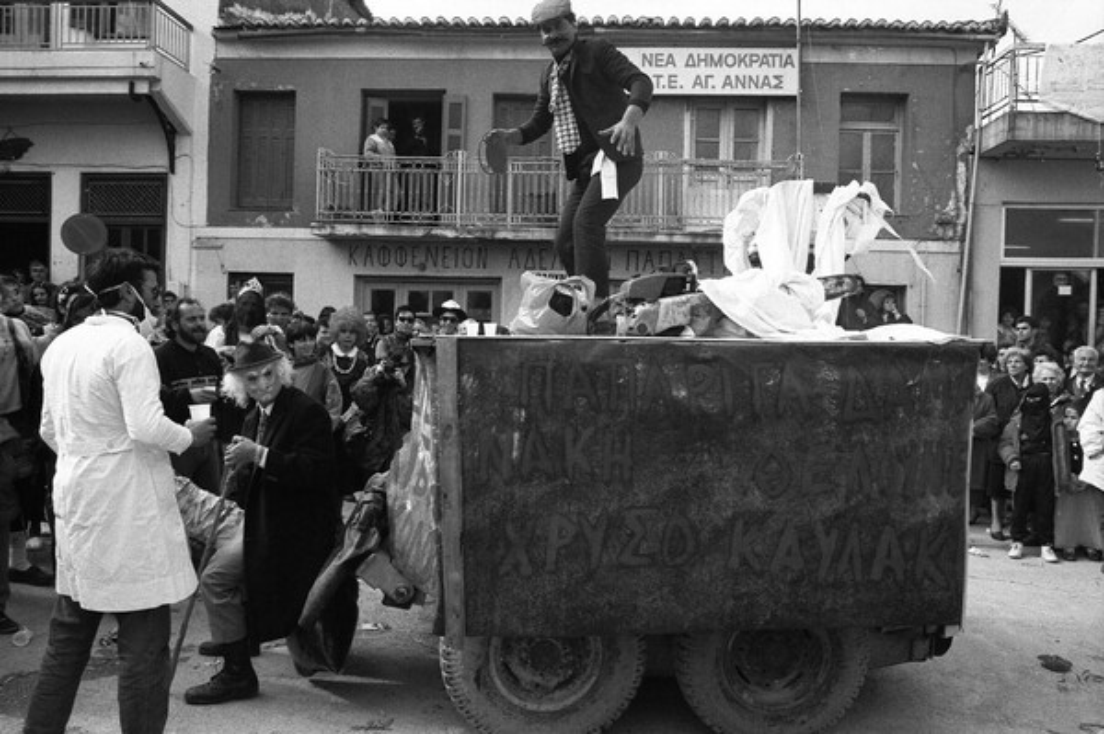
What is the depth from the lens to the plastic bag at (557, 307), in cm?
500.4
